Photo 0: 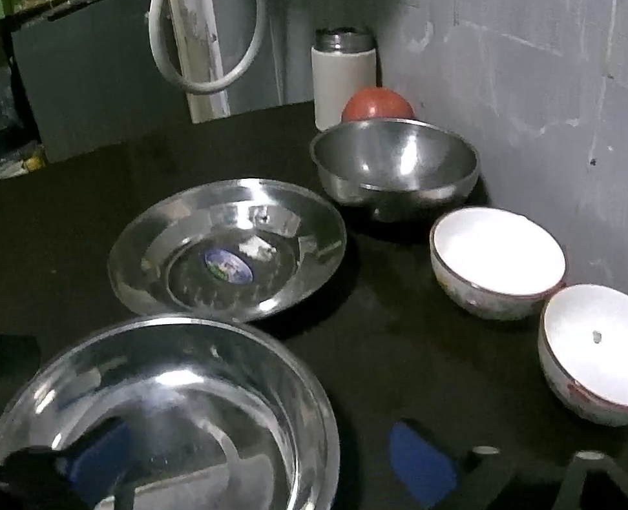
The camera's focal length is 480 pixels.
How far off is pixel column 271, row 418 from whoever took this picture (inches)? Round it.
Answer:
8
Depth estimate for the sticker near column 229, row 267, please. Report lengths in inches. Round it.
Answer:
13
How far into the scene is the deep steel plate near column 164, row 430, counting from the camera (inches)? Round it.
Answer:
8
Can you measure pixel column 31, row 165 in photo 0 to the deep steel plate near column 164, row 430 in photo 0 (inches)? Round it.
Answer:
62
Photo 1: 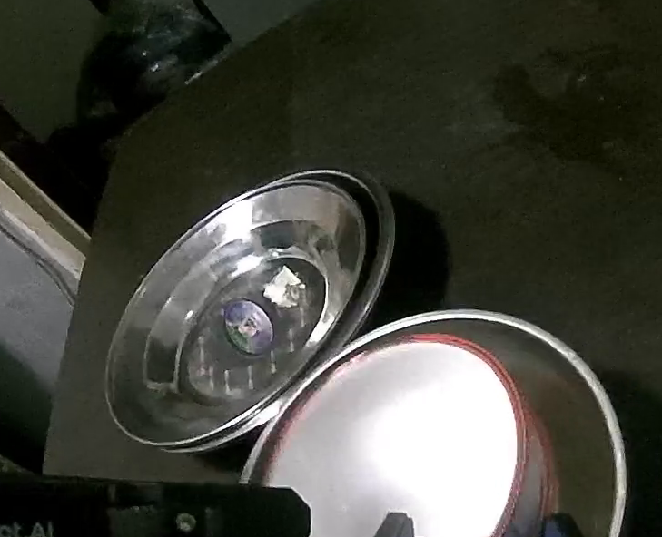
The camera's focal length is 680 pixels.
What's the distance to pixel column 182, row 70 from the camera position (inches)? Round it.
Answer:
71
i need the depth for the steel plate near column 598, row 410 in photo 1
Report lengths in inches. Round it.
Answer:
6
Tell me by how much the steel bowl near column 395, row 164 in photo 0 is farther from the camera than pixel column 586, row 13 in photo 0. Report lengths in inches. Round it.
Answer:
6
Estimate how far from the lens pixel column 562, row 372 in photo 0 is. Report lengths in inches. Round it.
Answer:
8
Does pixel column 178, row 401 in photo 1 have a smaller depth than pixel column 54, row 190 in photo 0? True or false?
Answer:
true
